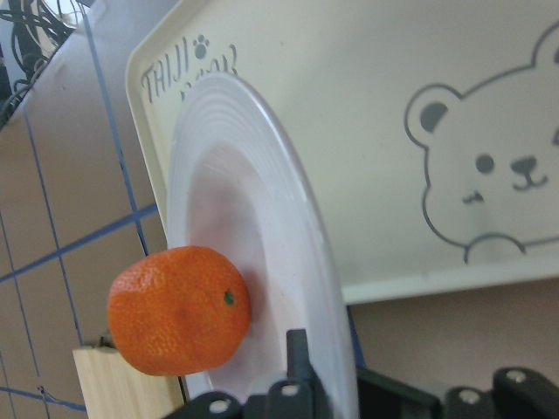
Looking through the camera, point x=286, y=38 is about 289 mm away.
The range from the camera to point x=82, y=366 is 582 mm.
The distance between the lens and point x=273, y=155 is 137 mm.
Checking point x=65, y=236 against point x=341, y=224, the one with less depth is point x=341, y=224.
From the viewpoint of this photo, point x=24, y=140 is 636 mm away.
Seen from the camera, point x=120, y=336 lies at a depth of 228 mm.
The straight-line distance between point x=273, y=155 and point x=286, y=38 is 183 mm.
